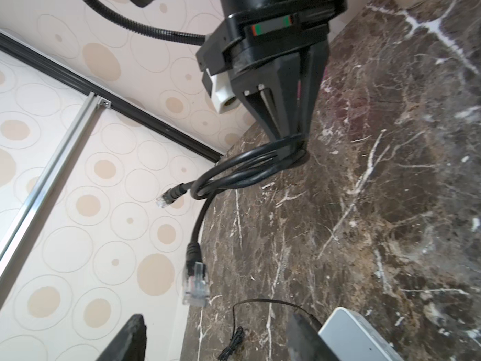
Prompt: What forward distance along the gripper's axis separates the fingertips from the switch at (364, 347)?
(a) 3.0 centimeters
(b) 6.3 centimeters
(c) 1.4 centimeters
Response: b

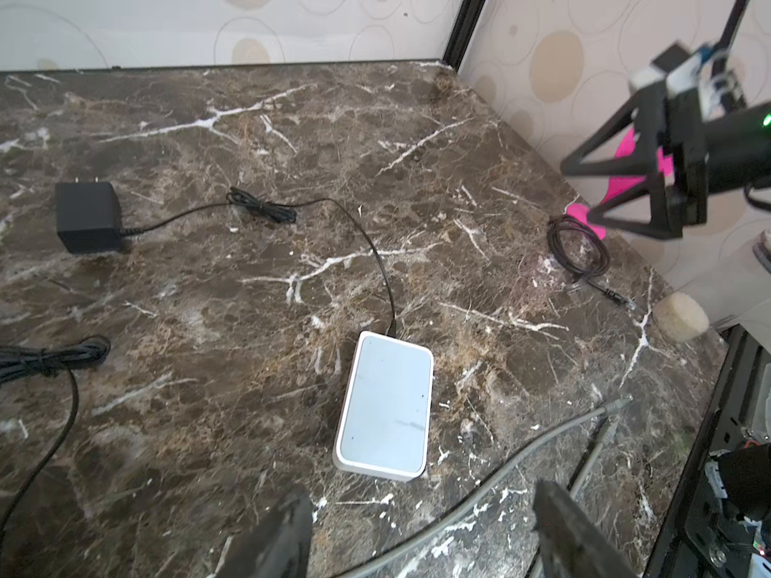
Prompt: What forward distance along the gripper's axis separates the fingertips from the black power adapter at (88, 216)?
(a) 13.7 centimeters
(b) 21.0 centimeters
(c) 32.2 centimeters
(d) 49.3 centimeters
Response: b

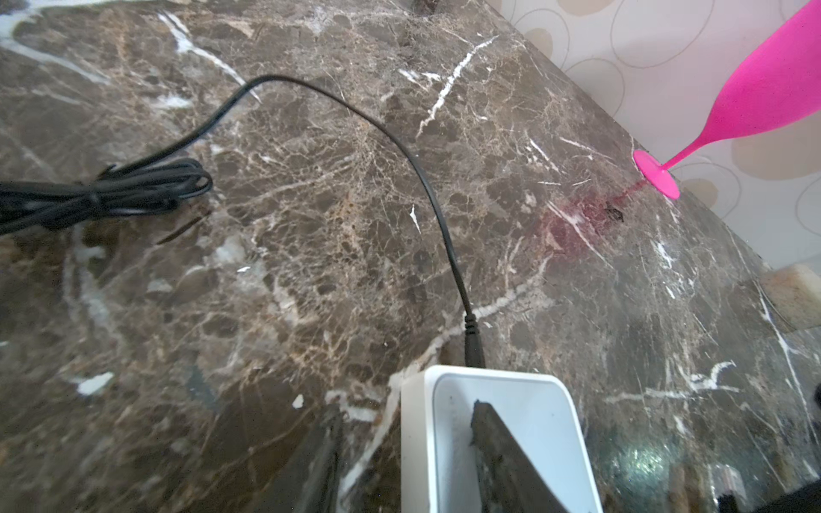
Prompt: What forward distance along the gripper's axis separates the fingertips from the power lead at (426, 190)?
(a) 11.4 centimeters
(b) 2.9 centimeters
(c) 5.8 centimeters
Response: a

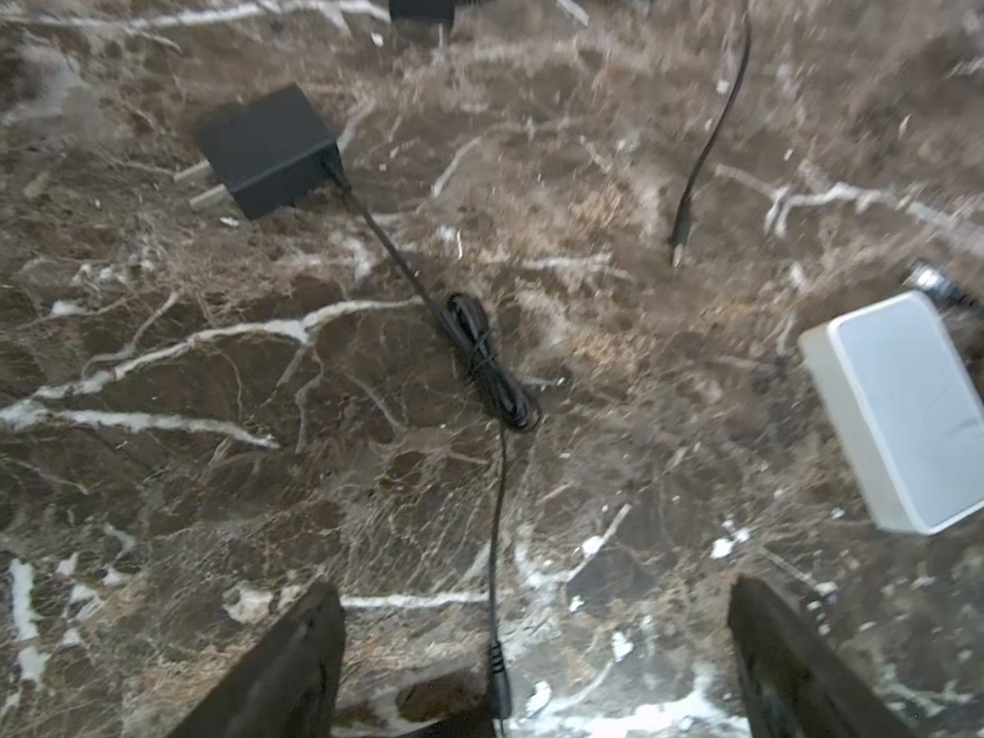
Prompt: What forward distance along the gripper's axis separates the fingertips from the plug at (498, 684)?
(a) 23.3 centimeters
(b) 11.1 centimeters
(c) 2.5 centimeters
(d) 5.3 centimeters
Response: d

